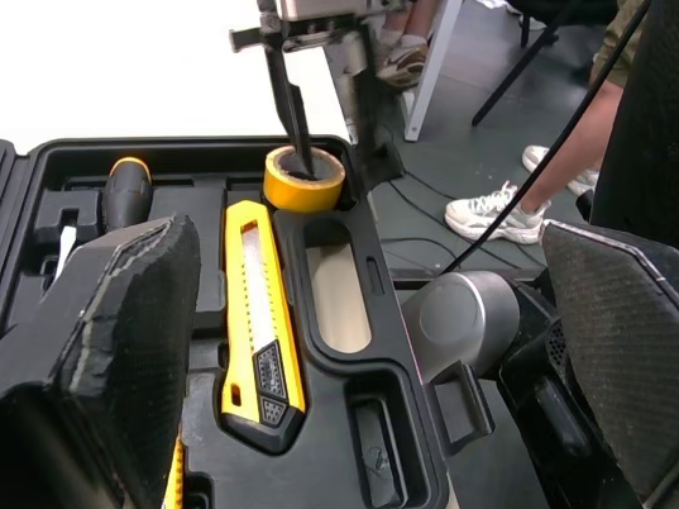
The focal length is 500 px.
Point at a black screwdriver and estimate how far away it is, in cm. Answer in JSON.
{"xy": [128, 190], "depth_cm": 27.4}
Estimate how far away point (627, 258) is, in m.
0.073
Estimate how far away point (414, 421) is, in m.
0.210
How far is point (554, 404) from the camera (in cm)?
36.4
